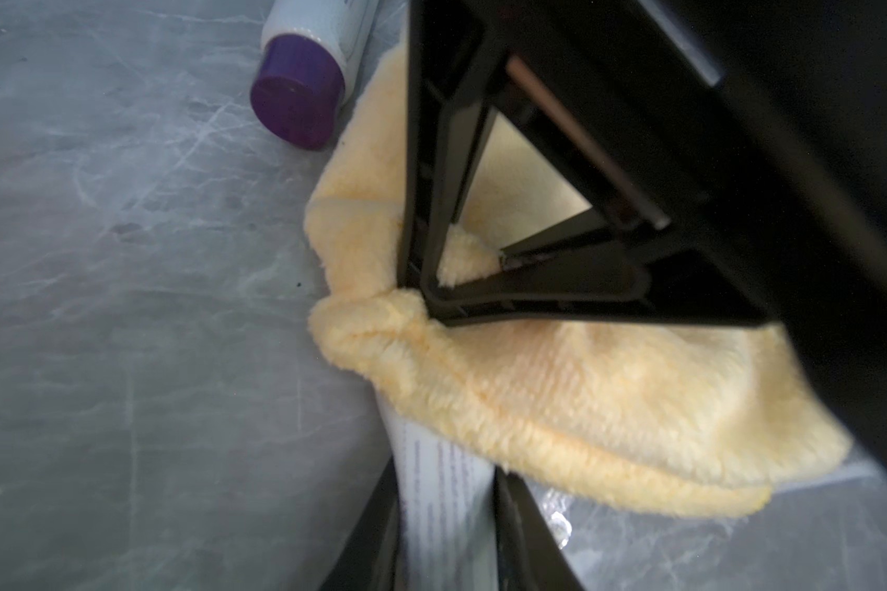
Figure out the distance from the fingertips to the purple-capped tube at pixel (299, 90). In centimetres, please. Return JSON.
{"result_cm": 11.5}
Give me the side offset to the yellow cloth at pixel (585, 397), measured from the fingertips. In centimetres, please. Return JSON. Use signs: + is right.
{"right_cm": 2.9}
